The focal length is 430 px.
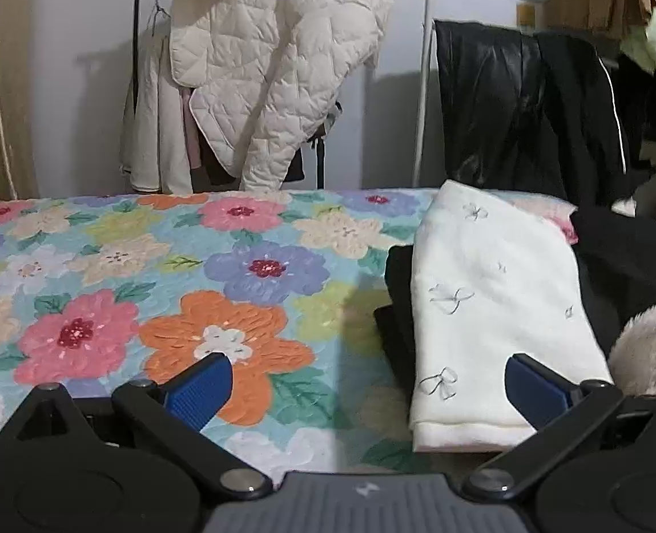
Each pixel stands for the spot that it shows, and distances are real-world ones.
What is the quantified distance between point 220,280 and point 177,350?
0.14 metres

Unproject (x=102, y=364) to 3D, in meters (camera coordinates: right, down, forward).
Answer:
(-0.221, 0.095, 0.368)

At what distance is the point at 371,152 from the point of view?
134.3cm

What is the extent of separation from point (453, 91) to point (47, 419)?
1119 millimetres

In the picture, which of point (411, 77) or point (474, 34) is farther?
point (411, 77)

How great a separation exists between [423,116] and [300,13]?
45.7 centimetres

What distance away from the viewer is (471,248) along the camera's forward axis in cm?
36.0

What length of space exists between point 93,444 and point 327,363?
33.4 centimetres

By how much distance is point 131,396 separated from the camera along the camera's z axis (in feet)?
0.29

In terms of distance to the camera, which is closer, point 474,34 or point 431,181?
point 474,34

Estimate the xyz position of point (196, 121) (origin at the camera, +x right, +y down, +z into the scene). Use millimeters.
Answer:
(-321, -347, 956)

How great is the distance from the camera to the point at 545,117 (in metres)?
1.03

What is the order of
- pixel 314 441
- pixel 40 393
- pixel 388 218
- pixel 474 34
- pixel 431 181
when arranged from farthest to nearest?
pixel 431 181, pixel 474 34, pixel 388 218, pixel 314 441, pixel 40 393

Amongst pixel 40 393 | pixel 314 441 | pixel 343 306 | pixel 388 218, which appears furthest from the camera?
pixel 388 218

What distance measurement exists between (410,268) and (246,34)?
0.79m

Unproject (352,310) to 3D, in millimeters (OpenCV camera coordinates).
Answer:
(27, 48, 470)

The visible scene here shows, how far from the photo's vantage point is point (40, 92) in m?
1.18

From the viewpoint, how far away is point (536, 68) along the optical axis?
3.218 ft

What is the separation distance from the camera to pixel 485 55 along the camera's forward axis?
3.170 feet

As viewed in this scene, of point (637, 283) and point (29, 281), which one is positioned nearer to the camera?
point (637, 283)

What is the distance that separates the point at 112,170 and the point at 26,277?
95.4cm

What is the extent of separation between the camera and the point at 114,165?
4.354 ft

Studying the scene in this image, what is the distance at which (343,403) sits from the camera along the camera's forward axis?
0.35 m
